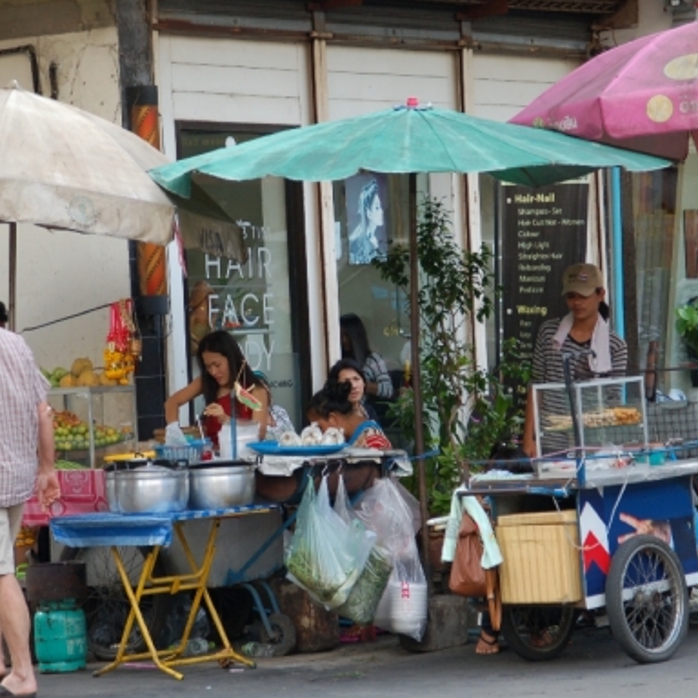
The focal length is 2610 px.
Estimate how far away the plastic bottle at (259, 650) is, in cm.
1353.2
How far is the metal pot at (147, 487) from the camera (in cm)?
1228.9
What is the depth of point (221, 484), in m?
12.517
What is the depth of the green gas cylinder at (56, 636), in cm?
1304.2
